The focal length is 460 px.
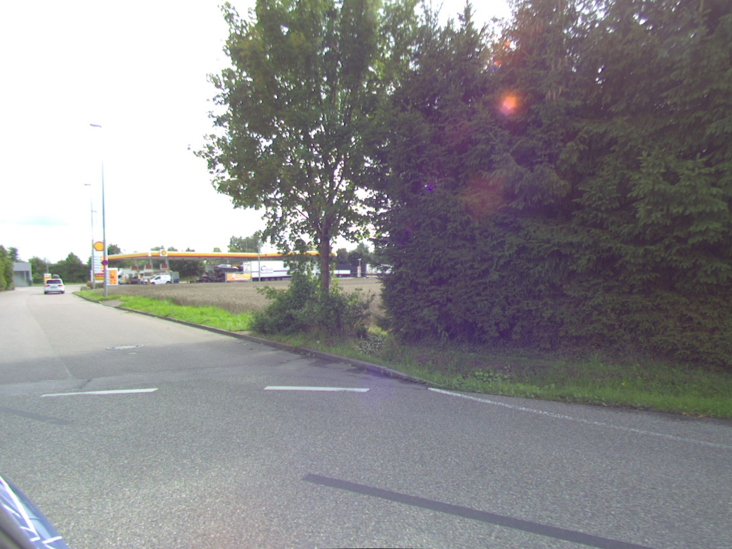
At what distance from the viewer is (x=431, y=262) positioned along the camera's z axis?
338 inches

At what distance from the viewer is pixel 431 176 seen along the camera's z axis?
28.6 ft

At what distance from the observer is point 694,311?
6.80m

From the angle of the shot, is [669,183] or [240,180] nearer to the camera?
[669,183]

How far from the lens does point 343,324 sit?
35.1ft

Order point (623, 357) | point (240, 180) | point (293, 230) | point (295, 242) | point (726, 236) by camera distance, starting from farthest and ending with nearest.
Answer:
point (293, 230) → point (295, 242) → point (240, 180) → point (623, 357) → point (726, 236)

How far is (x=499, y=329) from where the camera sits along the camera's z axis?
8.27 m

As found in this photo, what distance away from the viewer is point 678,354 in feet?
23.2

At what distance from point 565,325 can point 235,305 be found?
1349 cm

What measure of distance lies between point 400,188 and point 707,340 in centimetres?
547

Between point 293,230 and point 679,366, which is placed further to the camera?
point 293,230

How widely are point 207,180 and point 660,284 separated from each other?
10.8 metres

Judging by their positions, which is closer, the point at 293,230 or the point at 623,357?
the point at 623,357

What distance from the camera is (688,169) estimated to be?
6.50 metres

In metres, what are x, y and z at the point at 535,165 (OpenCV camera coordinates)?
(3.06, -1.92, 8.16)

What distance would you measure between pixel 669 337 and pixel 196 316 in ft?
51.5

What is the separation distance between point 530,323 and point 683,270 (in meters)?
2.45

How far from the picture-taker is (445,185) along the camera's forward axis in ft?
27.4

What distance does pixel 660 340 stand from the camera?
7.07 m

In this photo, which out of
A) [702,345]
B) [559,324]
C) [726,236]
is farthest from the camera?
[559,324]

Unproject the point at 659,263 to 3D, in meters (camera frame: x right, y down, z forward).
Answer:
(4.43, -0.16, 6.77)

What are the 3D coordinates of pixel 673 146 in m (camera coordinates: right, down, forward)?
(4.67, -1.89, 6.82)

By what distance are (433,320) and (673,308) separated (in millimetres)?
3911
